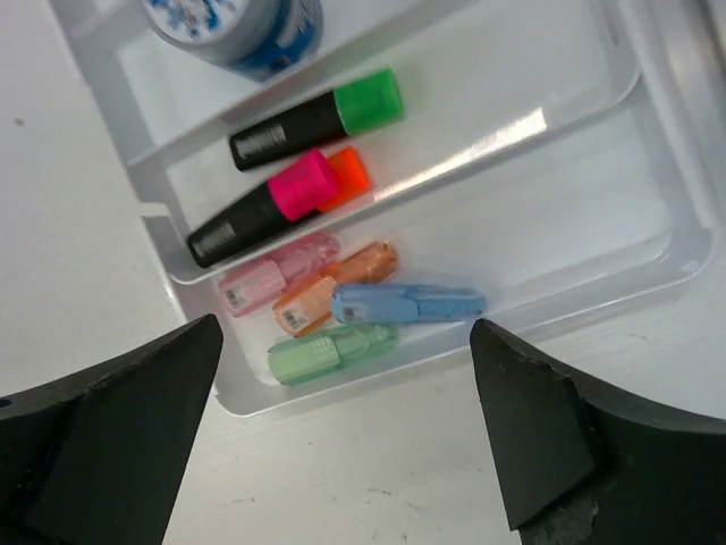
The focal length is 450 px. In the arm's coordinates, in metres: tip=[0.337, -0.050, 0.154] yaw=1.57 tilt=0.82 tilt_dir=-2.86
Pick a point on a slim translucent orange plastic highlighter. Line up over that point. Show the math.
Slim translucent orange plastic highlighter: at (303, 309)
Spot straight below the gripper: (407, 290)
Gap right in the picture ~ -0.064 m
Gap up in the picture ~ -0.015 m
Picture right, in the arm's axes = (cos(yaw), sin(yaw)) = (cos(1.57), sin(1.57)) = (0.001, 1.000)
Picture up, in the arm's axes = (-sin(yaw), cos(yaw)) = (-1.000, 0.001)
Move = gap right * picture right + gap up * picture up = -0.064 * (0.001, 1.000) + (-0.015) * (-1.000, 0.001) = (0.015, -0.064) m
Target = tip + move = (0.337, -0.050) + (0.015, -0.064) = (0.352, -0.114) m
Length of the move = sqrt(0.015**2 + (-0.064)**2) = 0.066 m
Lined up already (within 0.02 m)? 0.066 >= 0.02, so no
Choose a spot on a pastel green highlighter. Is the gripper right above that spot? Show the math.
Pastel green highlighter: at (298, 360)
Spot straight below the gripper: (407, 290)
Gap right in the picture ~ -0.069 m
Gap up in the picture ~ -0.048 m
Picture right, in the arm's axes = (cos(yaw), sin(yaw)) = (cos(1.57), sin(1.57)) = (0.001, 1.000)
Picture up, in the arm's axes = (-sin(yaw), cos(yaw)) = (-1.000, 0.001)
Move = gap right * picture right + gap up * picture up = -0.069 * (0.001, 1.000) + (-0.048) * (-1.000, 0.001) = (0.048, -0.069) m
Target = tip + move = (0.337, -0.050) + (0.048, -0.069) = (0.385, -0.119) m
Length of the move = sqrt(0.048**2 + (-0.069)**2) = 0.084 m
Lined up (within 0.02 m)? 0.084 >= 0.02, so no
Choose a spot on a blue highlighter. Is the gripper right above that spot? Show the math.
Blue highlighter: at (359, 303)
Spot straight below the gripper: (407, 290)
Gap right in the picture ~ -0.027 m
Gap up in the picture ~ -0.008 m
Picture right, in the arm's axes = (cos(yaw), sin(yaw)) = (cos(1.57), sin(1.57)) = (0.001, 1.000)
Picture up, in the arm's axes = (-sin(yaw), cos(yaw)) = (-1.000, 0.001)
Move = gap right * picture right + gap up * picture up = -0.027 * (0.001, 1.000) + (-0.008) * (-1.000, 0.001) = (0.008, -0.027) m
Target = tip + move = (0.337, -0.050) + (0.008, -0.027) = (0.345, -0.077) m
Length of the move = sqrt(0.008**2 + (-0.027)**2) = 0.028 m
Lined up (within 0.02 m)? 0.028 >= 0.02, so no
